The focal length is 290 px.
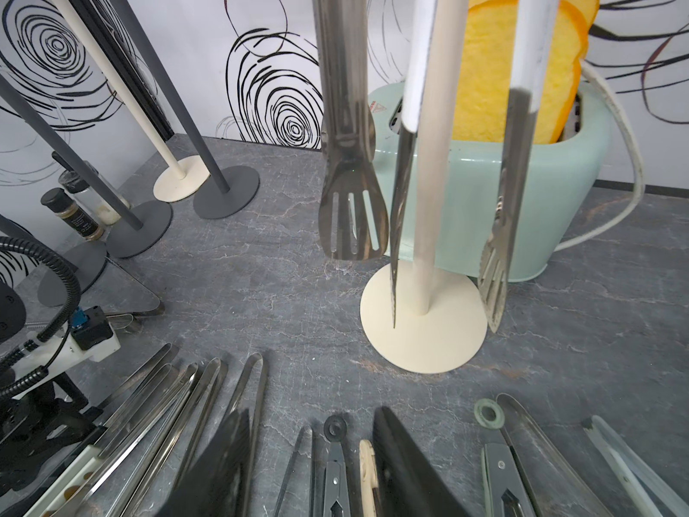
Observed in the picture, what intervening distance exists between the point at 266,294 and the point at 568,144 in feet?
1.146

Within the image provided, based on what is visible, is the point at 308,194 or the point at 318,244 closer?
the point at 318,244

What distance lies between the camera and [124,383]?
354 millimetres

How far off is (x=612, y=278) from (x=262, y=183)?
0.516 metres

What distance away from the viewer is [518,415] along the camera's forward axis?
0.954 ft

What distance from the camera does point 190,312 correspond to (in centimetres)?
40.6

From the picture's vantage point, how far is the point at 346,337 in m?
0.354

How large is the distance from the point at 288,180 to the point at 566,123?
40.2 cm

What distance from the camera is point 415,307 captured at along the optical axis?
0.343 metres

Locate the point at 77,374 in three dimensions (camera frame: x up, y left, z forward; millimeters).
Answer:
(-157, 389, 376)

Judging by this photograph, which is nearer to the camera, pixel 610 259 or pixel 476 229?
pixel 476 229

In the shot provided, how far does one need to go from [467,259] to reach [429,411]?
15.4 centimetres

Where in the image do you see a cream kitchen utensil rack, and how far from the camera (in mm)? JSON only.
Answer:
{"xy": [428, 179], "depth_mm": 201}

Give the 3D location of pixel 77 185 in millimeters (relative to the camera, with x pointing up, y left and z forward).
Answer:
(127, 497, 478)

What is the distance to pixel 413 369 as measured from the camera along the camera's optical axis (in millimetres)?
321

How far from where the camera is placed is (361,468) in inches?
10.66

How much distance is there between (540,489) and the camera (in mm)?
261

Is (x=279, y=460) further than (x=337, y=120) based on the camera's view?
Yes
